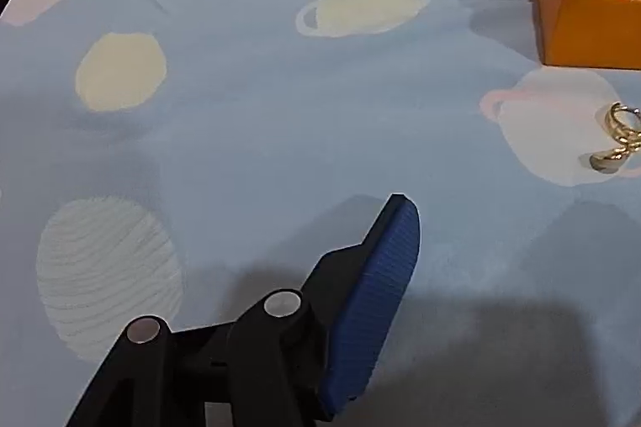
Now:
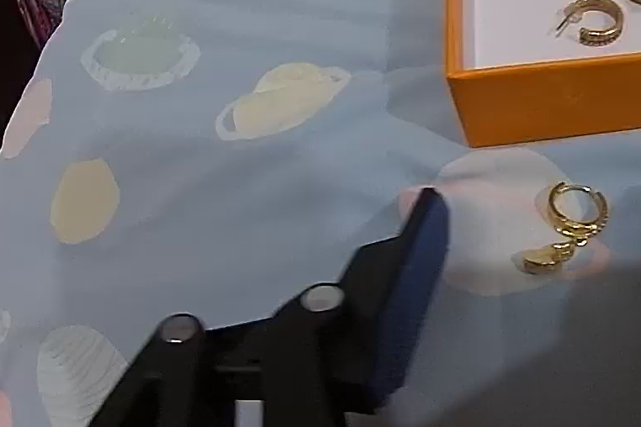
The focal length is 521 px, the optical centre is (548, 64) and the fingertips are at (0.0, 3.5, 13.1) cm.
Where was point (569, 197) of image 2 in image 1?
[623, 114]
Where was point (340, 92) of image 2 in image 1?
[424, 8]
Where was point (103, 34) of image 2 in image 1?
out of view
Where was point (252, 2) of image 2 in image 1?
out of view
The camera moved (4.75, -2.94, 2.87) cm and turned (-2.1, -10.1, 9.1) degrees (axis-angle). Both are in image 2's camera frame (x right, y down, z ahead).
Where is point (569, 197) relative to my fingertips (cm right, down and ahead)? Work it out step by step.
Same point in image 1: (623, 114)
Lens distortion: small
Corrected for the turn = (623, 114) rotated by (2.1, 10.1, -9.1) degrees = (725, 76)
Disparity in x = 725 - 569 = 156 px
Pixels from centre = 725 - 548 = 177 px
Depth = (focal length * move right - pixels from centre * move ahead) / disparity = (521 * 4.75 - 177 * 2.87) / 156 = (2474.75 - 507.99) / 156 = 1966.76 / 156 = 12.6 cm
Right of the camera = (x - centre x) * depth / focal length = (569 - 548) * 12.6 / 521 = 0.5 cm
Down from the camera = (y - centre y) * depth / focal length = (197 - 64) * 12.6 / 521 = 3.2 cm
Offset = (right, down, depth) - fingertips = (0.5, 3.2, 12.6) - (0.0, 3.5, 13.1) = (0.5, -0.3, -0.5) cm
Between the fingers? yes
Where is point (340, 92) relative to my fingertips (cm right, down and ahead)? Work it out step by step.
Same point in image 1: (424, 8)
Lens distortion: small
Corrected for the turn = (424, 8) rotated by (2.1, 10.1, -9.1) degrees = (509, 3)
Disparity in x = 509 - 340 = 169 px
Pixels from centre = 509 - 548 = -39 px
Depth = (focal length * move right - pixels from centre * move ahead) / disparity = (521 * 4.75 - (-39) * 2.87) / 169 = (2474.75 - (-111.93)) / 169 = 2586.68 / 169 = 15.3 cm
Right of the camera ≈ -6.5 cm
Down from the camera ≈ 0.9 cm
Offset = (right, down, depth) - fingertips = (-6.5, 0.9, 15.3) - (0.0, 3.5, 13.1) = (-6.5, -2.6, 2.2) cm
Between the fingers? no
